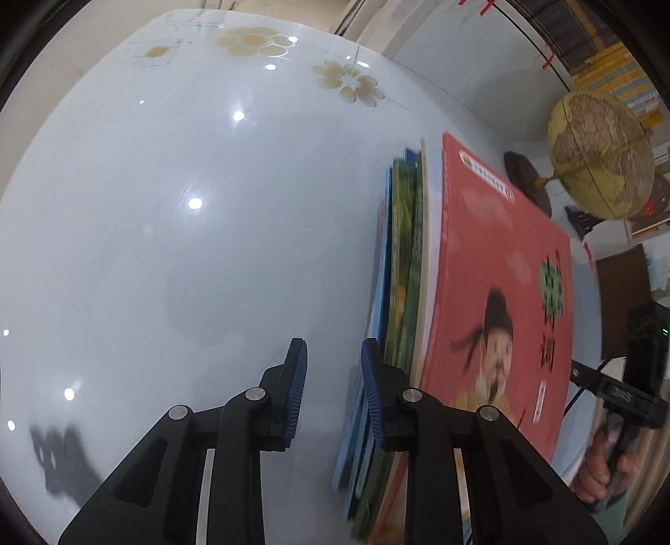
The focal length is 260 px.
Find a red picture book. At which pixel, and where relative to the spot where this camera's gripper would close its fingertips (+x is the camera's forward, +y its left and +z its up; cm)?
(494, 260), offset (-2.5, -7.8, 4.4)

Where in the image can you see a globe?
(599,155)

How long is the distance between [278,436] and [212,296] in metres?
0.07

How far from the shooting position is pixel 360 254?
0.15 meters

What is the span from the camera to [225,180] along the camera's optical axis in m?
0.13

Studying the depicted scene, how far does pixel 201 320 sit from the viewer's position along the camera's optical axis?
10.8cm

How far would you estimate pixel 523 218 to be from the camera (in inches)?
4.91

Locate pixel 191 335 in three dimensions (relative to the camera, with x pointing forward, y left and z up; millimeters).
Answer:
(105, 65, -25)

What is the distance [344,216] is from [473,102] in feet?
1.02

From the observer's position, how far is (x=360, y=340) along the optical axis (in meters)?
0.14

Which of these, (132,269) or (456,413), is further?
(132,269)

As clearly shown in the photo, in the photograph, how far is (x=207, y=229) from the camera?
117 millimetres

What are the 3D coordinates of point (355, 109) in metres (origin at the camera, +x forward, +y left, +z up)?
(0.177, -0.019, 0.139)

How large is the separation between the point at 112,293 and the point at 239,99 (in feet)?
0.48

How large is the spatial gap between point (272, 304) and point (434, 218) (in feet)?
0.27

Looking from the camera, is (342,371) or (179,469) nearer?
(179,469)

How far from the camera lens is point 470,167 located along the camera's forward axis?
114 millimetres

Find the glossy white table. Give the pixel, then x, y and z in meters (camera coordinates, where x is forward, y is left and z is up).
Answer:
[168,210], at (0.110, 0.085, 0.036)

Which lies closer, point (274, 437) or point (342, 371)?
point (274, 437)

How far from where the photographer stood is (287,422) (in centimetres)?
6.6
